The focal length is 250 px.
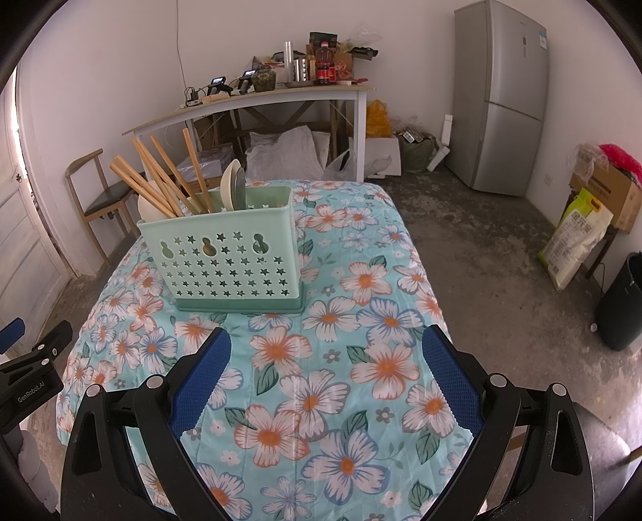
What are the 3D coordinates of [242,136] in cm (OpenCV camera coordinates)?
(-72.8, -108.2, 181.7)

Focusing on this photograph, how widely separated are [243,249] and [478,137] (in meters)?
1.849

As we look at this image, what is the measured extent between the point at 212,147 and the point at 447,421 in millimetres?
1679

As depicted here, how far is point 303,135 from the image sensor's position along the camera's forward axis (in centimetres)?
135.0

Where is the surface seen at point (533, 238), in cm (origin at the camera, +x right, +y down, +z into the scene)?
(134.2, -16.5, 119.8)

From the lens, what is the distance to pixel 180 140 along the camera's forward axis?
5.817 feet

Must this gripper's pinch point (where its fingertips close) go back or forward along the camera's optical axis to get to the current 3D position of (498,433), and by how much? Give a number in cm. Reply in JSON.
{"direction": "back", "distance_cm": 8.8}

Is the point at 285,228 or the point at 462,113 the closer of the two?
the point at 285,228

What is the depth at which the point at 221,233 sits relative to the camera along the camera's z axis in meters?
0.224

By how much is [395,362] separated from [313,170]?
4.594 ft

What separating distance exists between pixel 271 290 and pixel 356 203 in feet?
0.838

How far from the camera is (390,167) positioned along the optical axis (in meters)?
1.620

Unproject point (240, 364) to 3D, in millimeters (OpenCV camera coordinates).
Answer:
(-94, 107, 235)

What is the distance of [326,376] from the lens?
22.9cm

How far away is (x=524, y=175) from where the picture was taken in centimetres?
144.3

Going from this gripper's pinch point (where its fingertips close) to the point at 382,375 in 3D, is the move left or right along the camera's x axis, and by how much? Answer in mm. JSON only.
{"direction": "right", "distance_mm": 54}

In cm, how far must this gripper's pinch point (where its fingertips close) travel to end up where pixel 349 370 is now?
12.9

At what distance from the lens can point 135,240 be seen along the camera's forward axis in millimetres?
1291

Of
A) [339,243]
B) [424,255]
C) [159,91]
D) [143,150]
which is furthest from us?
[159,91]

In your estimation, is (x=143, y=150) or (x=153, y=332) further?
(x=153, y=332)

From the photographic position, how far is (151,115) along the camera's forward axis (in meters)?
1.347

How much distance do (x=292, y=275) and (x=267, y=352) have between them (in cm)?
9.0

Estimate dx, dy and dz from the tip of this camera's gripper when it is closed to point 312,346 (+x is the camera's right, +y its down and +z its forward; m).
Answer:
(-0.018, 0.053, 0.129)

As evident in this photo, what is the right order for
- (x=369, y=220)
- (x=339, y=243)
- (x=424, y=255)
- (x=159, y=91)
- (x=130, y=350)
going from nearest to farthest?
1. (x=130, y=350)
2. (x=339, y=243)
3. (x=369, y=220)
4. (x=424, y=255)
5. (x=159, y=91)

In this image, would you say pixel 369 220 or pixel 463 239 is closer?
pixel 369 220

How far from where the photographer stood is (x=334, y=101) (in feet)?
4.745
